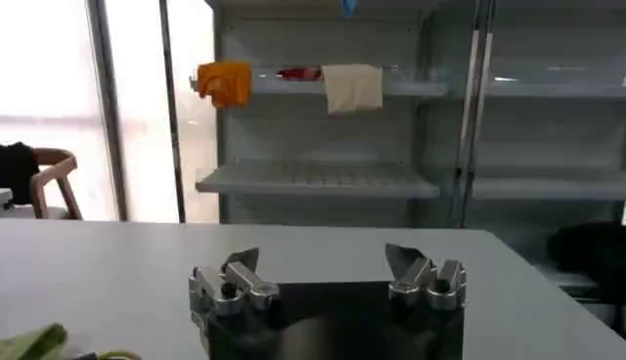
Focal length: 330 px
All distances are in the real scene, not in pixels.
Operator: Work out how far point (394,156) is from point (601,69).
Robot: Roughly 0.94 meters
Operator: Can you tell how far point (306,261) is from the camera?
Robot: Roughly 0.52 meters
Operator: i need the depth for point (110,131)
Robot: Roughly 1.78 meters
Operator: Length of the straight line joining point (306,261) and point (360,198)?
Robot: Roughly 1.07 meters
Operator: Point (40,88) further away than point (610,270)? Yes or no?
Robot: Yes
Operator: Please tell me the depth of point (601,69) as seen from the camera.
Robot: Roughly 1.39 meters
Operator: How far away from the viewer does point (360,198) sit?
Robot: Roughly 1.56 meters
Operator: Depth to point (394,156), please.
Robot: Roughly 1.53 meters
